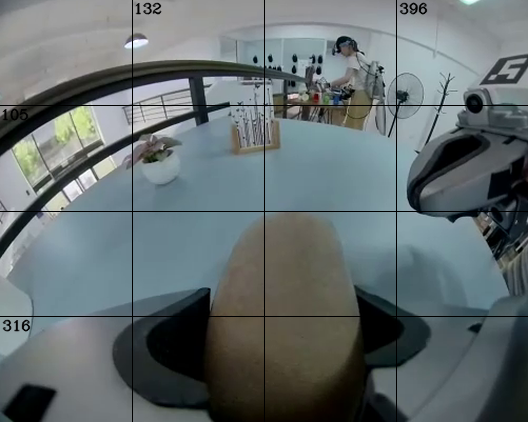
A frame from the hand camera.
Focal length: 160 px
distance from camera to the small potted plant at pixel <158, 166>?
21.5 cm
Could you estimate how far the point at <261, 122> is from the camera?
31.0 cm
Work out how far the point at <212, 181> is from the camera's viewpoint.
24.5 cm
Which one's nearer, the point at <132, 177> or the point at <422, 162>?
the point at <422, 162>
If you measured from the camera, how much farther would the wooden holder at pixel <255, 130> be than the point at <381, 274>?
18.9 cm
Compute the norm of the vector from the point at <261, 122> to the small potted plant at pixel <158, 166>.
21.5 cm
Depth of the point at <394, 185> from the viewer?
23.4 cm
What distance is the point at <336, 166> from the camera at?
27.9 cm
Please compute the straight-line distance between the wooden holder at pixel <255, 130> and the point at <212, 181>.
15.3 cm
